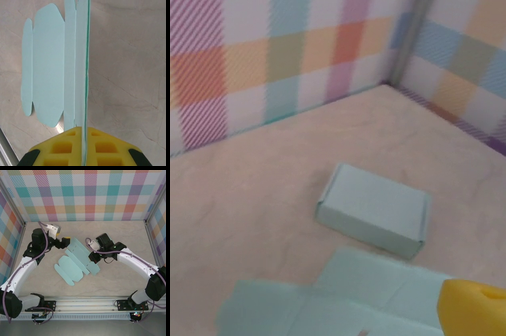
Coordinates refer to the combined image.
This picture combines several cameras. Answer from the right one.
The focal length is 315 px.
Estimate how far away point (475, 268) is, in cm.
45.3
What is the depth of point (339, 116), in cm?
69.8
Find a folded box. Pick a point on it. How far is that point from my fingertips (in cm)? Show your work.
Where the fingertips would meet: pixel (296, 297), depth ~ 9.3 cm
Folded box: pixel (373, 208), depth ~ 45.7 cm
Ahead = object depth - fingertip depth = 45.7 - 9.3 = 36.4 cm
Right of the fingertips ~ 11.6 cm
Down from the fingertips ~ 0.8 cm
Straight-line distance = sqrt(ahead**2 + right**2 + down**2) = sqrt(36.4**2 + 11.6**2 + 0.8**2) = 38.2 cm
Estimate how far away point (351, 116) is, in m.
0.702
